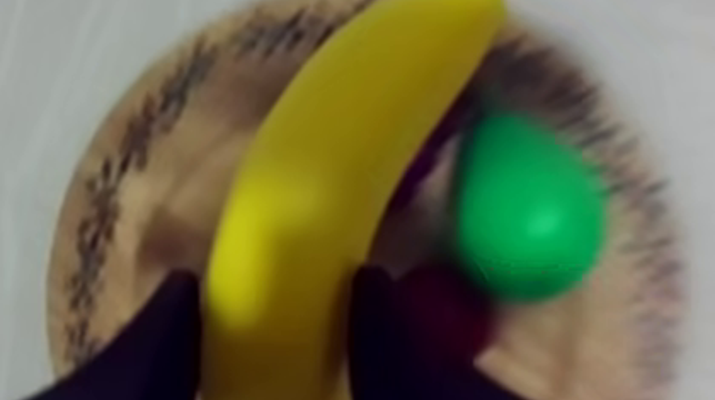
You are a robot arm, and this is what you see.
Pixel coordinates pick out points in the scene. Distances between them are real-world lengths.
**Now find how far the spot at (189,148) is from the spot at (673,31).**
24.5 cm

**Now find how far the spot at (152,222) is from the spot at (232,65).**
8.6 cm

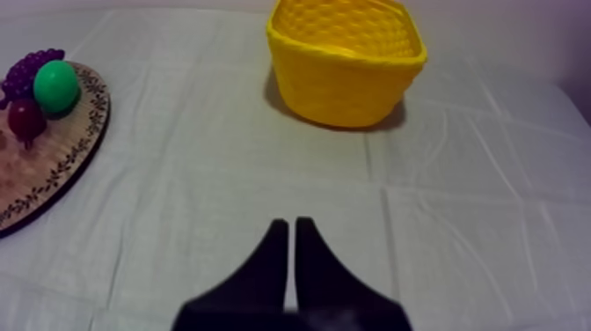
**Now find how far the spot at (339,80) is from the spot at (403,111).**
15.1 cm

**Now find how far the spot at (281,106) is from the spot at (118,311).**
29.5 cm

